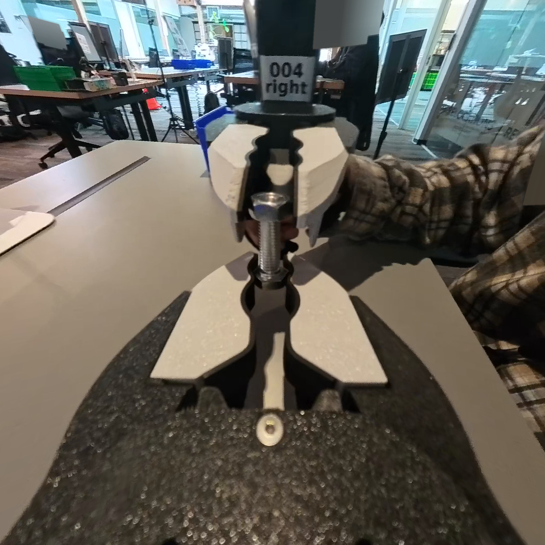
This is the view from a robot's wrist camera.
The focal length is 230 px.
> Pick the nearer of the surface at (368, 472) and the surface at (409, 312).
The surface at (368, 472)
> Could you estimate how far the surface at (423, 25) is from the camera? A rough figure will do.
Approx. 147 inches
> Range to the surface at (228, 216)? A rough figure will do.
Approx. 15 inches
> Distance of the surface at (70, 436) from the lens? A rough figure will do.
Approx. 2 inches
> what is distance of the surface at (221, 256) to the camera
A rough figure will do.
Approx. 12 inches
> Give the 3D distance separating the surface at (221, 256) and the surface at (228, 216). A rough figure will do.
Approx. 4 inches
